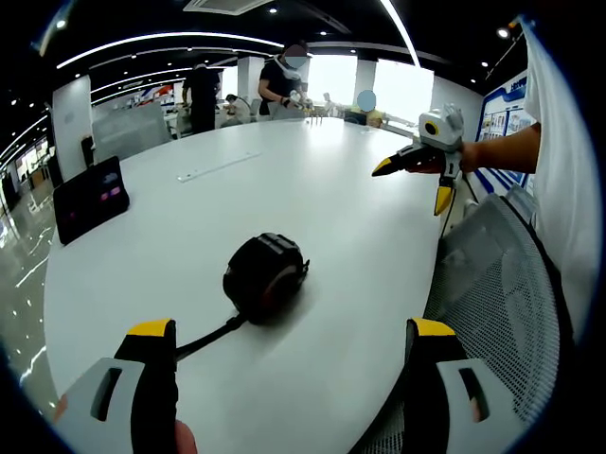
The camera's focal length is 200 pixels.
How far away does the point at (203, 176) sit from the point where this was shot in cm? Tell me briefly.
The point at (203, 176) is at a depth of 49.8 cm.
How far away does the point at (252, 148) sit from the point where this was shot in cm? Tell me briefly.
The point at (252, 148) is at a depth of 71.7 cm.
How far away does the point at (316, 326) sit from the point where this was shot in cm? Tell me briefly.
The point at (316, 326) is at a depth of 20.8 cm.
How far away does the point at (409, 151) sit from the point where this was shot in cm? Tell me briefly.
The point at (409, 151) is at a depth of 30.8 cm.
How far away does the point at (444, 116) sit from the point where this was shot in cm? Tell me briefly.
The point at (444, 116) is at a depth of 22.2 cm.
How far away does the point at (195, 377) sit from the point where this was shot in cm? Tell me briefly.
The point at (195, 377) is at a depth of 14.1 cm.
